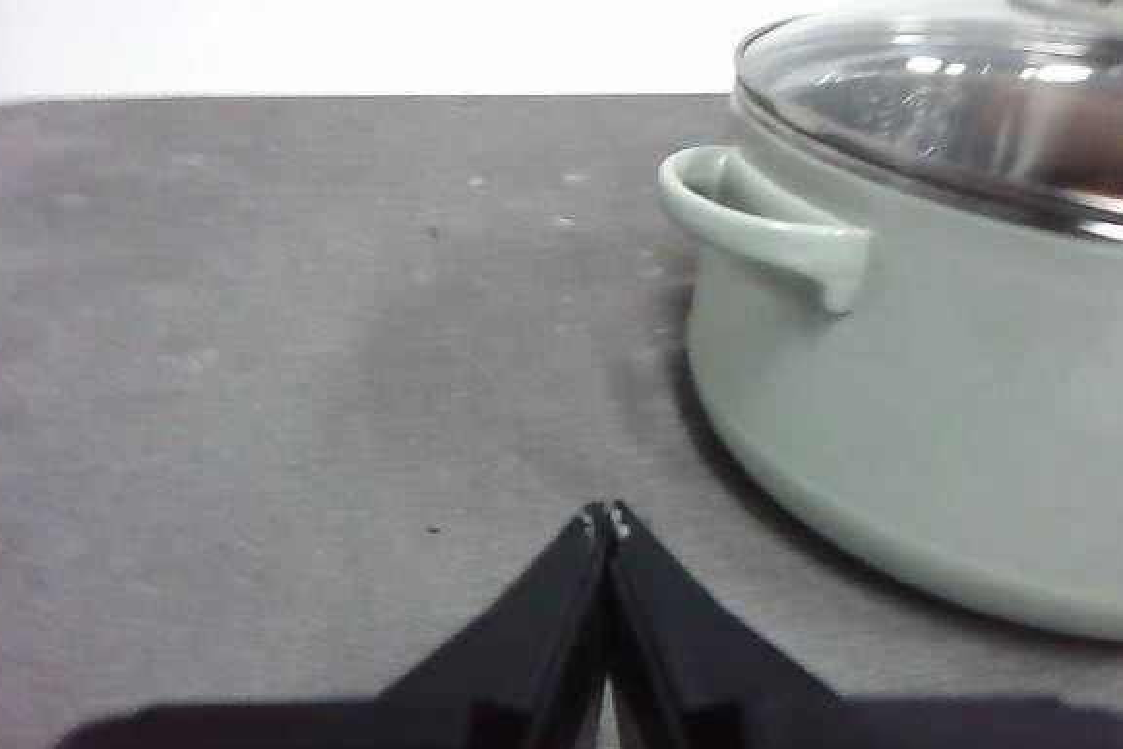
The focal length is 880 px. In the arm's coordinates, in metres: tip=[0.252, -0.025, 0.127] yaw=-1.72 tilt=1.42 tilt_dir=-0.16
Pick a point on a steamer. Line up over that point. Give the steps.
Steamer: at (959, 333)
Where the gripper would land: below the picture
Gap right in the picture ≈ 0.090 m
Gap up in the picture ≈ 0.094 m
Picture right, in the arm's axes = (cos(yaw), sin(yaw)) = (cos(-1.72), sin(-1.72)) = (-0.149, -0.989)
Picture up, in the arm's axes = (-sin(yaw), cos(yaw)) = (0.989, -0.149)
Move = gap right * picture right + gap up * picture up = 0.090 * (-0.149, -0.989) + 0.094 * (0.989, -0.149) = (0.080, -0.103) m
Target = tip + move = (0.252, -0.025) + (0.080, -0.103) = (0.332, -0.128) m
Length of the move = sqrt(0.080^2 + (-0.103)^2) = 0.130 m
Already lined up (within 0.02 m)? 0.130 >= 0.02, so no
